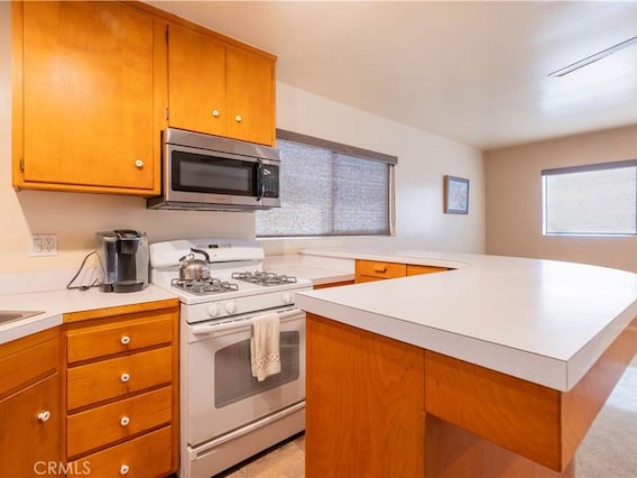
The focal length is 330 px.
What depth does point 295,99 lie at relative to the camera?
2733 mm

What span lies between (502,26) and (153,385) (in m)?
2.66

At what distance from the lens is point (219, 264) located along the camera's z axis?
2084 mm

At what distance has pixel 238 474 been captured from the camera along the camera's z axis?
5.18 feet

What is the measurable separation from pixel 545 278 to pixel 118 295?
72.2 inches

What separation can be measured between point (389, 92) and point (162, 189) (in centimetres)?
210

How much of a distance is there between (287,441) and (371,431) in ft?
4.11

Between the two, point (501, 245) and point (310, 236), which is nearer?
point (310, 236)

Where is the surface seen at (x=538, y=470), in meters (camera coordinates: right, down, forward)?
(0.74, 0.78, 1.13)

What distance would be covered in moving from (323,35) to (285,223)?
4.47 ft

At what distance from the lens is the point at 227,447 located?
1.54 metres

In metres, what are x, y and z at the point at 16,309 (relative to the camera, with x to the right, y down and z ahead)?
(-1.20, 0.28, 1.26)

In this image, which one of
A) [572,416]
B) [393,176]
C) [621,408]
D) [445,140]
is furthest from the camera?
[445,140]

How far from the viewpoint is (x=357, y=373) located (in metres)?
0.84

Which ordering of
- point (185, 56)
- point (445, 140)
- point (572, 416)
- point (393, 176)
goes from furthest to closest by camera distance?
point (445, 140)
point (393, 176)
point (185, 56)
point (572, 416)

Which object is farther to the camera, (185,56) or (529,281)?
(185,56)

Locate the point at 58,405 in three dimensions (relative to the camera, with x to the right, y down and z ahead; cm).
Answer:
(-98, 63, 121)

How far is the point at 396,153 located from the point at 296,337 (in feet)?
8.50

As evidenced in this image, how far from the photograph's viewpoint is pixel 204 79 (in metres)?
1.86

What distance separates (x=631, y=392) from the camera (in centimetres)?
247

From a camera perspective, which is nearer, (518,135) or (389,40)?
(389,40)

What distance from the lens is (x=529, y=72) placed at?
2541mm

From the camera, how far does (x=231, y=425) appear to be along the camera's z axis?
1.55 m
